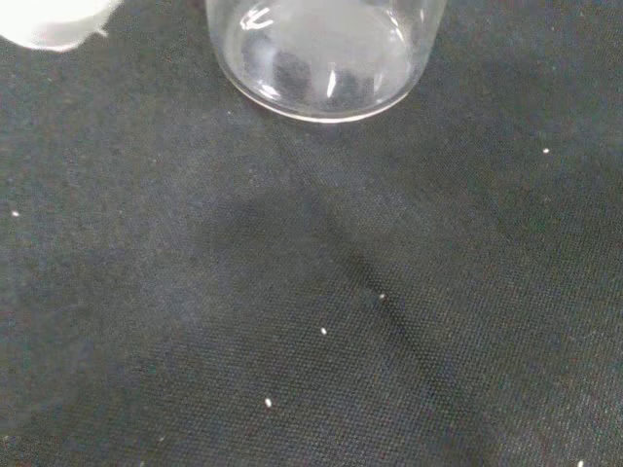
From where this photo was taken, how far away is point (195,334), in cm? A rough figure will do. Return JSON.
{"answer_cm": 14}
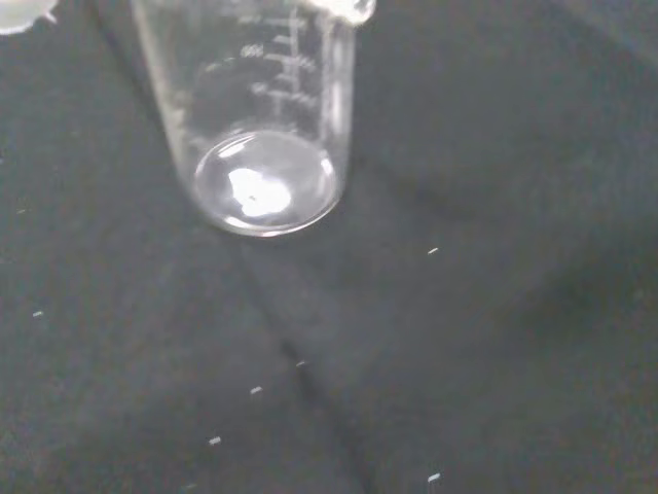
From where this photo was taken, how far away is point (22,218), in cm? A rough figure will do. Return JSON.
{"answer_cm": 24}
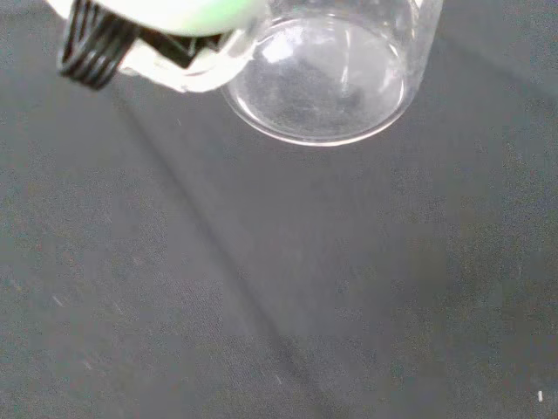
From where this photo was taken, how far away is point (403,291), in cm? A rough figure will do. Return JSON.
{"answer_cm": 21}
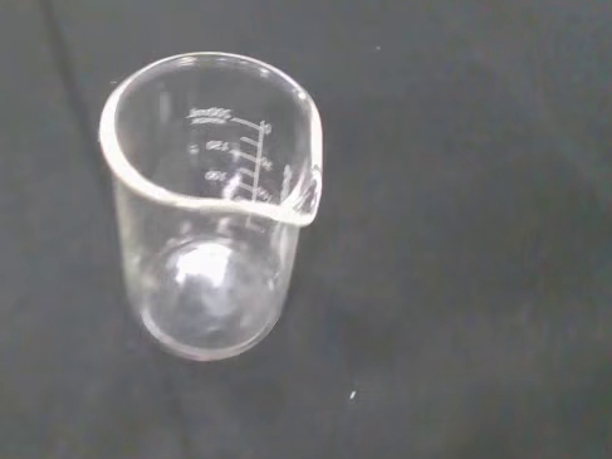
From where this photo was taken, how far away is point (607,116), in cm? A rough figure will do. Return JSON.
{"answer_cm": 42}
